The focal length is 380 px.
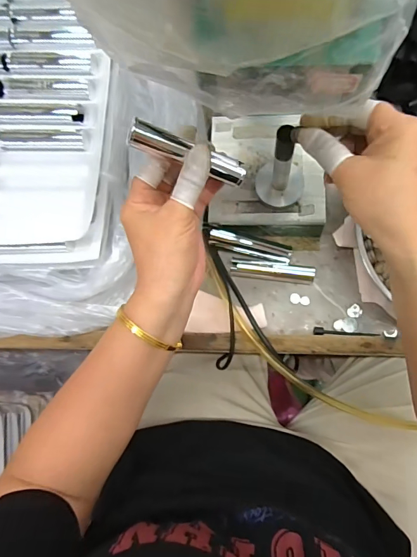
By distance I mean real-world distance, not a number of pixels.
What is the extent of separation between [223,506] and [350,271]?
26.8cm

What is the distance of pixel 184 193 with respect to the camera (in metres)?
0.284

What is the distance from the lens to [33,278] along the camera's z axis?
412 mm

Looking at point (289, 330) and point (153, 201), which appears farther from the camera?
point (289, 330)

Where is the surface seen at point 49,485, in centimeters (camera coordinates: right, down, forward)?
(-12.4, 16.2, 30.1)

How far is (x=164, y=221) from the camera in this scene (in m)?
0.286

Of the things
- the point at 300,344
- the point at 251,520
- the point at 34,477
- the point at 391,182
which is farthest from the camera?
the point at 300,344

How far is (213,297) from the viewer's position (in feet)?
1.439

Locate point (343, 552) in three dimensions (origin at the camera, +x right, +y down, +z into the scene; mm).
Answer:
(92, 187, 253)

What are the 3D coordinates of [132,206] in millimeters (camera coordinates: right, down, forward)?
(-58, -55, 299)

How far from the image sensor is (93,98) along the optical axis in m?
0.421

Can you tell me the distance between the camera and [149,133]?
0.275 m

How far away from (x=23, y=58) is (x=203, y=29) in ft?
1.101

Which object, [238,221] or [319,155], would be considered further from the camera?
[238,221]

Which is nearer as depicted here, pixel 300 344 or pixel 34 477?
pixel 34 477

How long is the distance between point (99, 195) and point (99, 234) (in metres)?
0.040

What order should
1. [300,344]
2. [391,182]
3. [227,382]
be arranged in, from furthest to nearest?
[227,382]
[300,344]
[391,182]

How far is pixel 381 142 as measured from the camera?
24.9 centimetres

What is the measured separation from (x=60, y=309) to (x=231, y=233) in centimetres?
19.8

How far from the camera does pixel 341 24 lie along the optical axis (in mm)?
164

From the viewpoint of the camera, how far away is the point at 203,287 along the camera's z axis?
1.472 feet

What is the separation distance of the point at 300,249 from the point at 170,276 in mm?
204

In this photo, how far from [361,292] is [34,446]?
1.144ft
